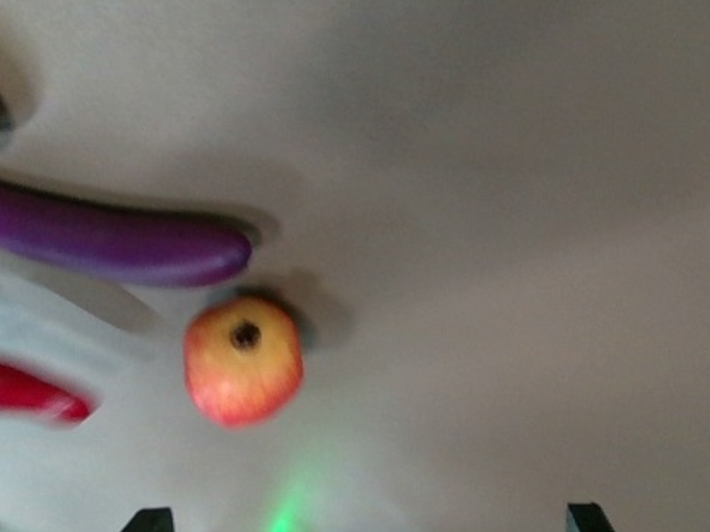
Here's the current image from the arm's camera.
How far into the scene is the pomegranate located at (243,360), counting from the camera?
15.1in.
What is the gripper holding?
Nothing
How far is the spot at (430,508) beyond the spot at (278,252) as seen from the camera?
9.6in.
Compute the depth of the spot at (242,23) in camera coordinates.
10.7in.
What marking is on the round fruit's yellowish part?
A dark brown spot
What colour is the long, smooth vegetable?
Purple
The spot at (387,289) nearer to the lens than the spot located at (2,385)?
Yes.
